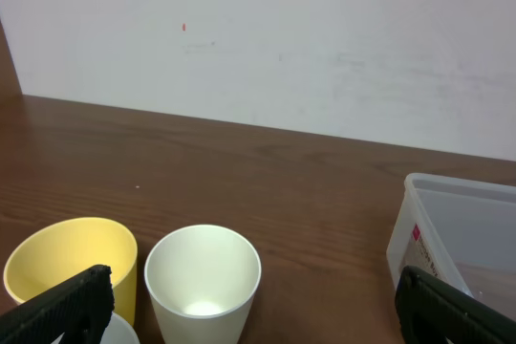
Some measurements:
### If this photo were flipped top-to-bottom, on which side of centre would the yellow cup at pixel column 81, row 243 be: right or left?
left

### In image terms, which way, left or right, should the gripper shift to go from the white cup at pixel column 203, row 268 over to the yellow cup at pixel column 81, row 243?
left

